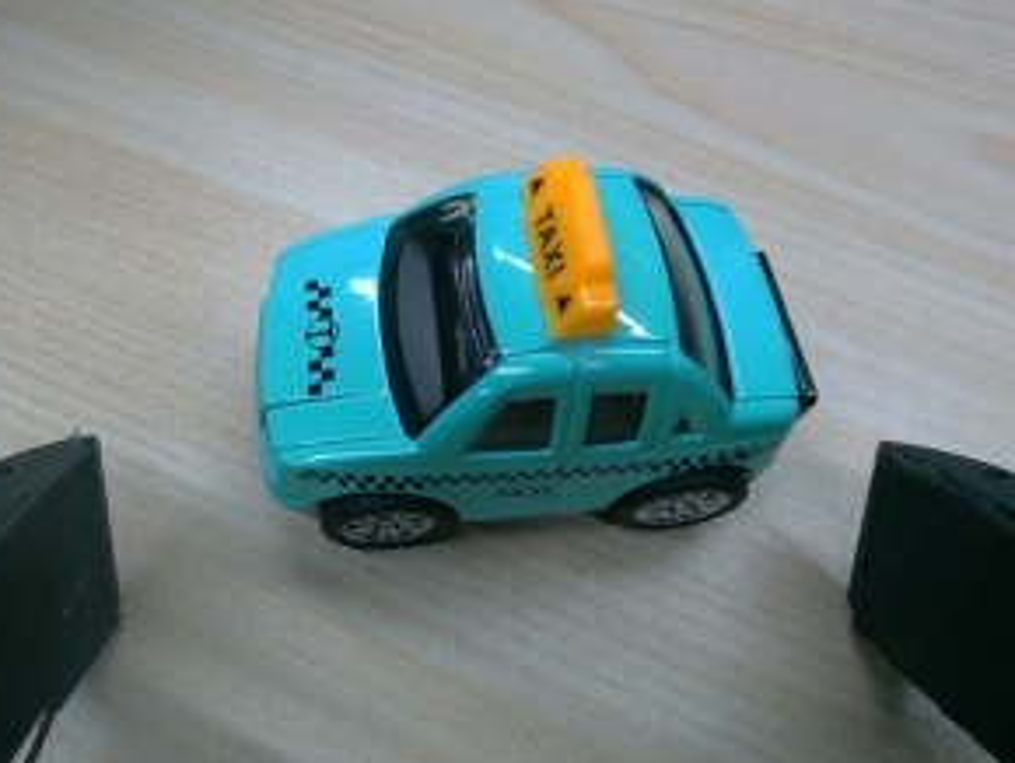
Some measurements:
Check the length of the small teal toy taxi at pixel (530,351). roughly 6.3 centimeters
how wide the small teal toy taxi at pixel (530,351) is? roughly 3.9 centimeters
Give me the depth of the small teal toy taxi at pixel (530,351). roughly 7.7 centimeters
